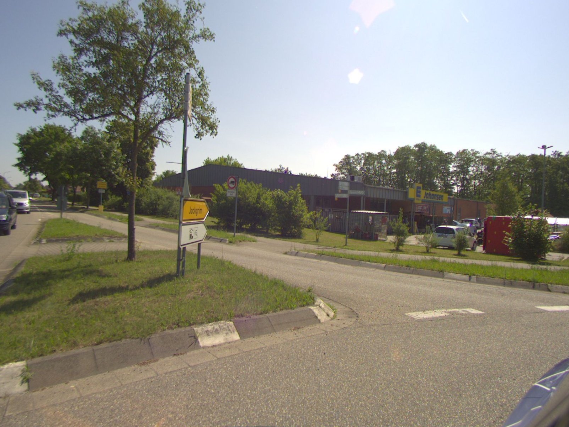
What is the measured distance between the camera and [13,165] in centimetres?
6522

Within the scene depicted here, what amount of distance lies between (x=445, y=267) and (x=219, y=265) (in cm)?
650

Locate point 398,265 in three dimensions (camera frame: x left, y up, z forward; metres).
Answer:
(-3.30, -1.46, 10.53)

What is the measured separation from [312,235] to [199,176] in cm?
3173

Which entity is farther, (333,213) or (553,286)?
(333,213)

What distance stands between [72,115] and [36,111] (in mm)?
683

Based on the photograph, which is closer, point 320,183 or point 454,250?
point 454,250

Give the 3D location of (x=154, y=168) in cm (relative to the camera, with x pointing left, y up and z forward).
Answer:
(1701, 572, 4529)

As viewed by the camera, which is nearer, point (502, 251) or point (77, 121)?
point (77, 121)

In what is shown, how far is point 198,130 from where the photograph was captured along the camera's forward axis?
7.59 metres

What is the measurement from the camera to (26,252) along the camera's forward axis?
9.12m

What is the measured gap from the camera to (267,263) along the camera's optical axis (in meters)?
9.73

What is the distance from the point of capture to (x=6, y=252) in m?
9.01

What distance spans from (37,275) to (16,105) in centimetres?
305

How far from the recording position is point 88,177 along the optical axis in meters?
38.2

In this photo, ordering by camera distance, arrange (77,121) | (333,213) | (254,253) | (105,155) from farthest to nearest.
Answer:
(105,155), (333,213), (254,253), (77,121)

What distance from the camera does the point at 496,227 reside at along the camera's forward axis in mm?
21550

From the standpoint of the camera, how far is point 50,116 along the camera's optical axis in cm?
647

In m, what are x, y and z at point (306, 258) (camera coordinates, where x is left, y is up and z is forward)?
(-0.68, -1.39, 11.36)

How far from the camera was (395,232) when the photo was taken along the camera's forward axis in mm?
18801

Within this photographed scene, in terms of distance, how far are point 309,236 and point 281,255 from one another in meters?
11.3

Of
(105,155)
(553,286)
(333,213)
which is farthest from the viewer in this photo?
(105,155)

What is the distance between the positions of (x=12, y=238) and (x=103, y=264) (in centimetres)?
778
